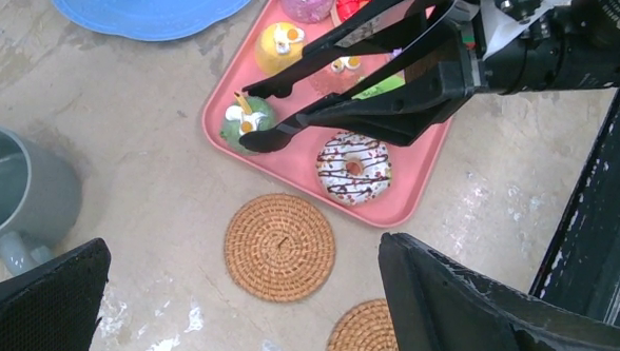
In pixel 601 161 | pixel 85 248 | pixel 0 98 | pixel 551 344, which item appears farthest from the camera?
pixel 601 161

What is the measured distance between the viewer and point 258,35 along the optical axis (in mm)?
460

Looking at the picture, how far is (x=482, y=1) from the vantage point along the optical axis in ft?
0.775

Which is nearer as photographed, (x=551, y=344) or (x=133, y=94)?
(x=551, y=344)

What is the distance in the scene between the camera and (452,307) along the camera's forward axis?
0.321 ft

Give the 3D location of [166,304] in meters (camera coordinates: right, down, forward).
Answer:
(-0.127, 0.113, 0.390)

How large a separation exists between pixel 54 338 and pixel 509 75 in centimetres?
27.7

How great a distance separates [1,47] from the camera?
42.9cm

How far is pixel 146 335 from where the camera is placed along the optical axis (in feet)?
1.248

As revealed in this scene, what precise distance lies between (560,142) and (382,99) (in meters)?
0.282

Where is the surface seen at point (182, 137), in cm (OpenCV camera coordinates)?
(-12.4, -3.7, 43.1)

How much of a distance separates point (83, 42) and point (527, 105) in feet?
1.523

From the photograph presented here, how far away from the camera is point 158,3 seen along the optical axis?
1.510ft

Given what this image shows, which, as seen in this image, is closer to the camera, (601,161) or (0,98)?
(0,98)

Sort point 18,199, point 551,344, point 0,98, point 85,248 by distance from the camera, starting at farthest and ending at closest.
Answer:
point 0,98
point 18,199
point 85,248
point 551,344

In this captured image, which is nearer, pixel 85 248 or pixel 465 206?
pixel 85 248

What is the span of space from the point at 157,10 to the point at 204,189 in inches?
7.81

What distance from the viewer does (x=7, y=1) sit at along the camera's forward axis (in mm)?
443

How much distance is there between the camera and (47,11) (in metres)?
0.446

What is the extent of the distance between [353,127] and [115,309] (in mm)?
257

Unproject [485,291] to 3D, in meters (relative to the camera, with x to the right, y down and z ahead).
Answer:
(0.036, 0.024, 0.097)

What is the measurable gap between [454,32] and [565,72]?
0.081 m

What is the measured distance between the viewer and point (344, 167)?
0.411 m
